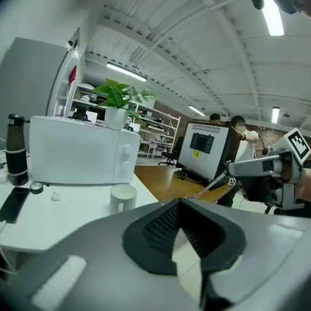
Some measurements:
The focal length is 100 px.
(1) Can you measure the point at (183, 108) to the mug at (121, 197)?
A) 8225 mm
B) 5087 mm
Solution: B
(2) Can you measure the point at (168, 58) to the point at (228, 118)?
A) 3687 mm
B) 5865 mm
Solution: A
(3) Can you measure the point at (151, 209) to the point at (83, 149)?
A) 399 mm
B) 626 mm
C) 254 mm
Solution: A
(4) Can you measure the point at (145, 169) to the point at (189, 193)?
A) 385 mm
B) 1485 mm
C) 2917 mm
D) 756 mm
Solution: A
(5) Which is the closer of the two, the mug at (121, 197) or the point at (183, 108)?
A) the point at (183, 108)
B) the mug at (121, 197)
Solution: B
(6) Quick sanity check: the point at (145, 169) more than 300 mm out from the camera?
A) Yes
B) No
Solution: A
